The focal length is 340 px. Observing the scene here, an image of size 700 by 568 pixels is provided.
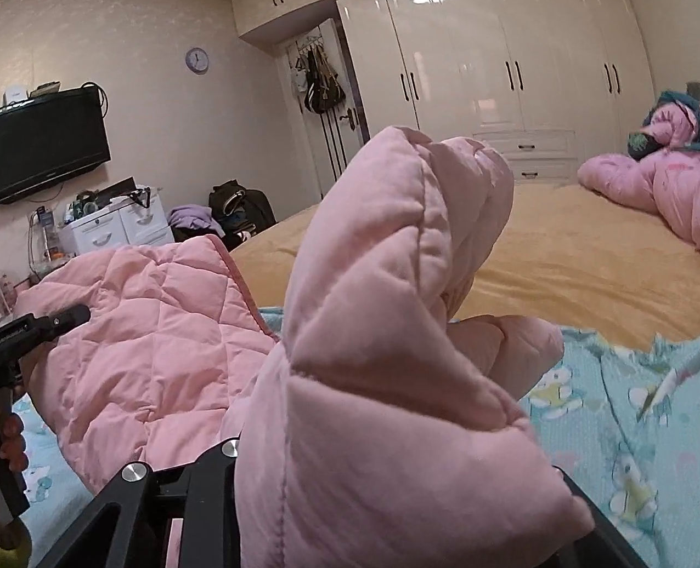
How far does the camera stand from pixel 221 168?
94.28 inches

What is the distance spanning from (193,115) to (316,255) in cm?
265.2

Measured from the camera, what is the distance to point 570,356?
1.130 ft

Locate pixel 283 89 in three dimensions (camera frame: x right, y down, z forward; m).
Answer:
(-0.671, -2.019, 3.008)

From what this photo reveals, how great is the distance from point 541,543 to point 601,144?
269.9cm

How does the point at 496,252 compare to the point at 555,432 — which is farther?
the point at 496,252

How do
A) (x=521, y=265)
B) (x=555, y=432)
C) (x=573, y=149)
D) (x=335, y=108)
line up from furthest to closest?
(x=335, y=108)
(x=573, y=149)
(x=521, y=265)
(x=555, y=432)

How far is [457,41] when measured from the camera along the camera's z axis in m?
1.866

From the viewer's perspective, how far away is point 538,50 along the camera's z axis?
1656mm

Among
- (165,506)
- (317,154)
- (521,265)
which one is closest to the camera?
(165,506)

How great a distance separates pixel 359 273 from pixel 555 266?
26.45 inches

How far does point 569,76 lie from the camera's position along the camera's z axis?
1.650m

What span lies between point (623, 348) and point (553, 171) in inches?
87.88

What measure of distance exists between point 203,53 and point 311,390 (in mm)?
3006

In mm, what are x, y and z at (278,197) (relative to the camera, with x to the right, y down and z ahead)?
(-665, -815, 3040)

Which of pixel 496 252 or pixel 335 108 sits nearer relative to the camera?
pixel 496 252

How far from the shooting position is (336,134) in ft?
9.571

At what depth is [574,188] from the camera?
3.931ft

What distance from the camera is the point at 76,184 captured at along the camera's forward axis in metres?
1.336

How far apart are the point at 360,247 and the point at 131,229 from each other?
5.754 ft

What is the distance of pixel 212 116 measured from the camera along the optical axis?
2.259 metres

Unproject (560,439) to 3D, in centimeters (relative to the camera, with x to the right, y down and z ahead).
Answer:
(20.4, 14.6, 25.3)

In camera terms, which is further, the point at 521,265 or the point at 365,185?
the point at 521,265
